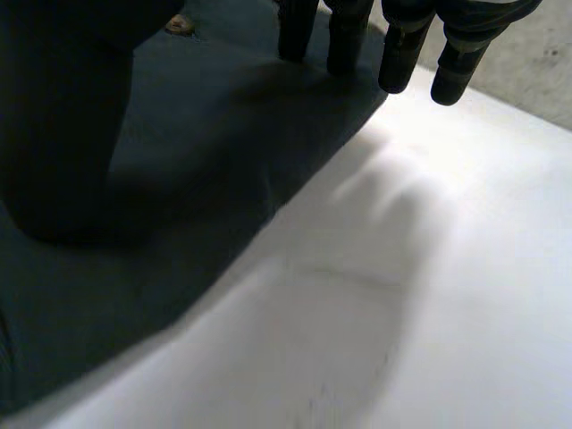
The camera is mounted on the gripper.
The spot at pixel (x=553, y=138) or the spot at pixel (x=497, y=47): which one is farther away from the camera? The spot at pixel (x=497, y=47).
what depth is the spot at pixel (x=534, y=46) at 47.0cm.
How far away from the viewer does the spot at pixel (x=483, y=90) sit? 52.7cm.
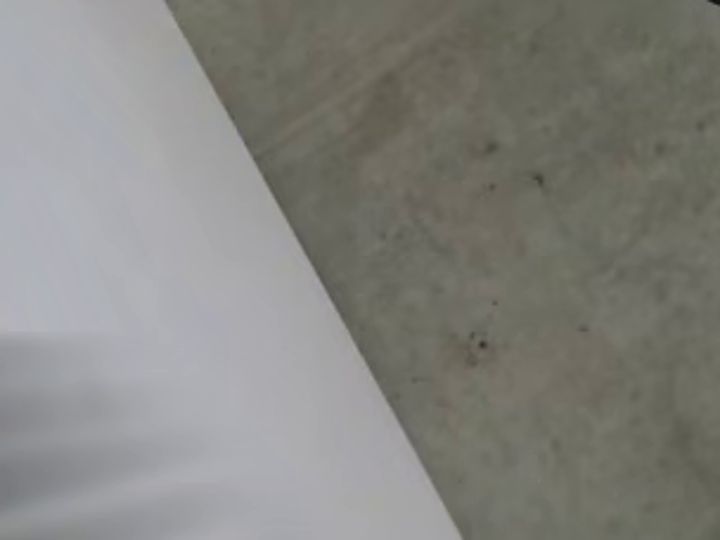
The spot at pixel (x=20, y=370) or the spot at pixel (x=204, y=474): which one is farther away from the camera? The spot at pixel (x=204, y=474).
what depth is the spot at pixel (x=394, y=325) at 66.1cm.
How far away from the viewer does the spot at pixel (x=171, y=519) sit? 32.3cm.
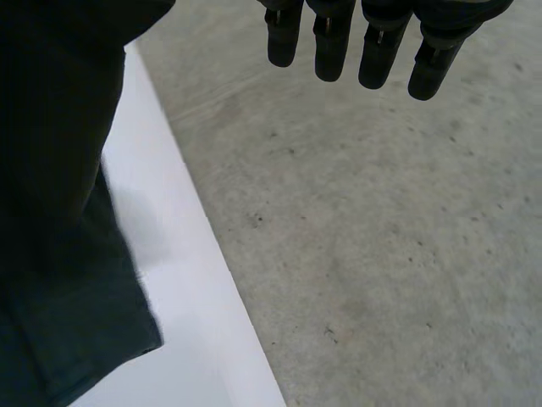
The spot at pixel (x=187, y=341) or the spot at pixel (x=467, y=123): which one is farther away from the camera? The spot at pixel (x=467, y=123).
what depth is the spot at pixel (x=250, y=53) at 54.0cm.
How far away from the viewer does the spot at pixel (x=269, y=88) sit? 53.4cm.
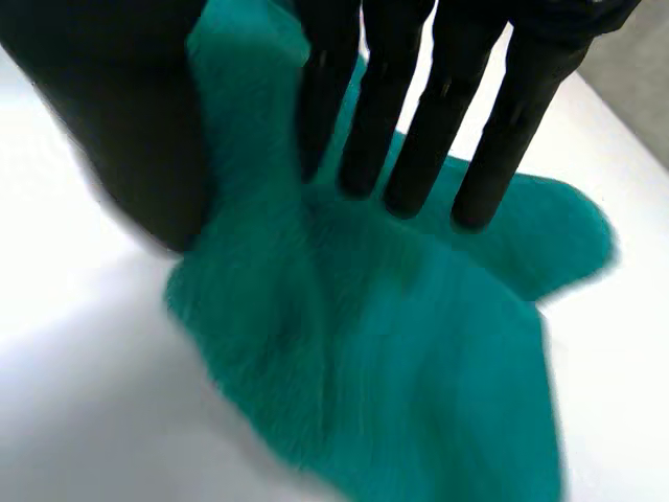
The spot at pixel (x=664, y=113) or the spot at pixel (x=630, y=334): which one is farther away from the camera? The spot at pixel (x=664, y=113).
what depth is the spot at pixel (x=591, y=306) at 30.9cm.
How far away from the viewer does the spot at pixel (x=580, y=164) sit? 44.3cm.
